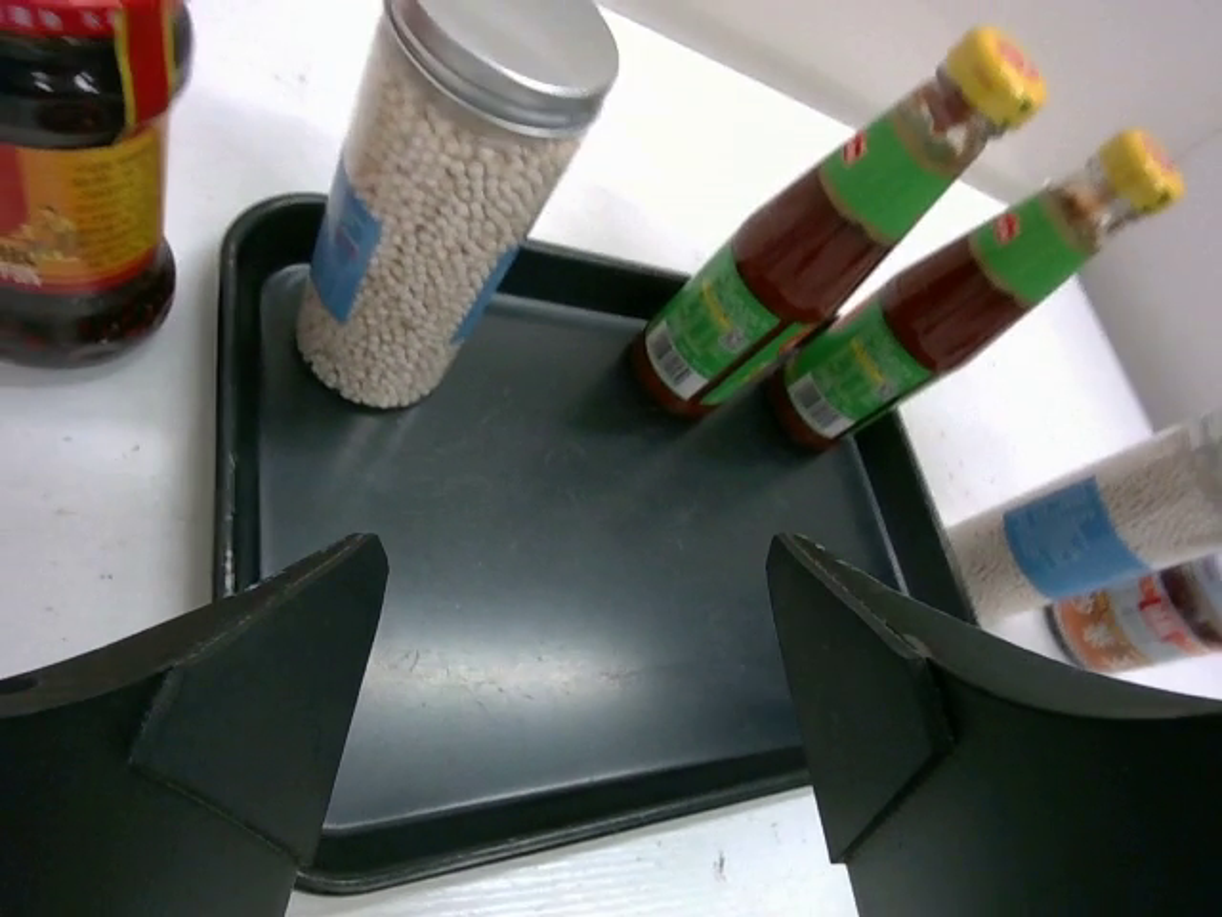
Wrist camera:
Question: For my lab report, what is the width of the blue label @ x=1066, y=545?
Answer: Approx. 4.7 cm.

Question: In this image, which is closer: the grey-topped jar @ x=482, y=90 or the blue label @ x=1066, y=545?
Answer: The grey-topped jar.

